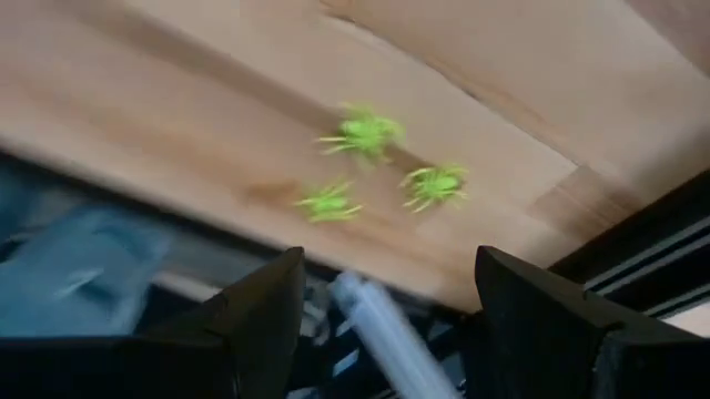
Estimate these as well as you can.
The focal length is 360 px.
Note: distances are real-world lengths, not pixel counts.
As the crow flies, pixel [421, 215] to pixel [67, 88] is 169 mm.
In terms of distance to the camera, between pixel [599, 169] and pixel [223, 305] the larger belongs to pixel [599, 169].
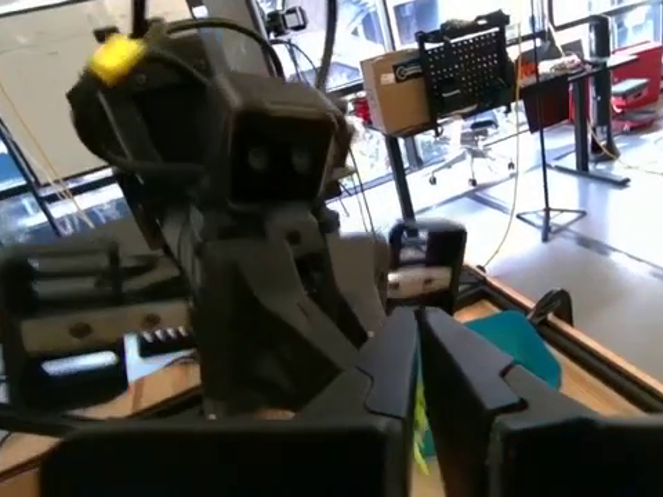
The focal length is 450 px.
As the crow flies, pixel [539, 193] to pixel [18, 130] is 3189 mm.
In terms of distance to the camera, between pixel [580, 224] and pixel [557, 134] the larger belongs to pixel [557, 134].
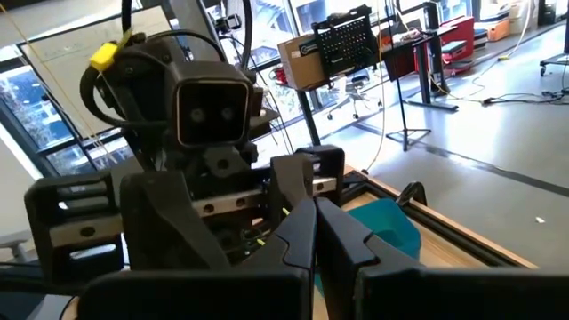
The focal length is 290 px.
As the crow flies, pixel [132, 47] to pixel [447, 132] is 2800 mm.
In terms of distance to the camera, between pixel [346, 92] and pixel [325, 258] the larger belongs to pixel [346, 92].
